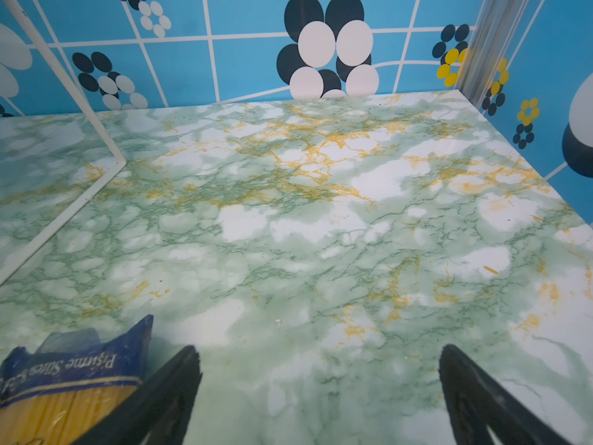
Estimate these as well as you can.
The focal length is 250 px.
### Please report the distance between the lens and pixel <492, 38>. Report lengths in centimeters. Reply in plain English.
The estimated depth of pixel <492, 38> from the camera is 33 cm.

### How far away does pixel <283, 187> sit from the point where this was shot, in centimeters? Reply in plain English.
Looking through the camera, pixel <283, 187> is about 26 cm away.

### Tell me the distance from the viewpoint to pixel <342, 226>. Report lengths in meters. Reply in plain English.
In this image, the depth of pixel <342, 226> is roughly 0.22 m.

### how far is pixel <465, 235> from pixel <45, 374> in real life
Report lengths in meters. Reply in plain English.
As the crow flies, pixel <45, 374> to pixel <465, 235> is 0.28 m.

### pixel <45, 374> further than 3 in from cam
Yes.

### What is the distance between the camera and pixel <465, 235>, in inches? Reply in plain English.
Pixel <465, 235> has a depth from the camera of 8 in.

